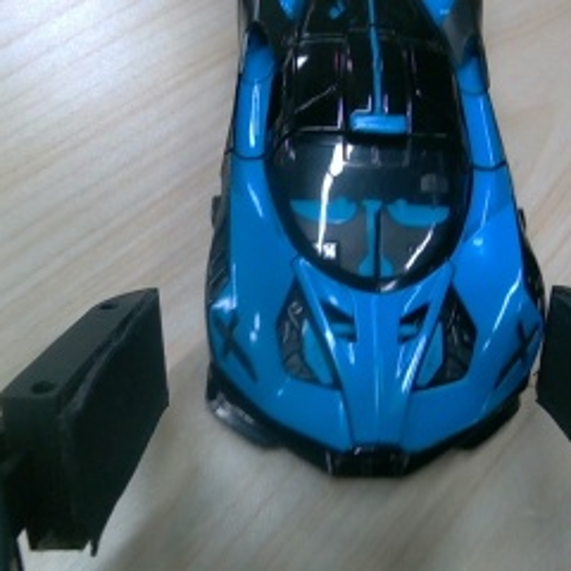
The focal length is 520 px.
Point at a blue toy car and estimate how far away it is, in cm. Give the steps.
Location: (374, 303)
Endpoints: (215, 237), (524, 237)
Size in pixels = 524 - 215 = 309 px
True size ≈ 6.4 cm
Distance from the camera = focal length · true size / size in pixels = 520 · 6.4 / 309 = 10.8 cm
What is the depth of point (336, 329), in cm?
9.9
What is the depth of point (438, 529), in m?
0.105
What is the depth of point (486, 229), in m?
0.108
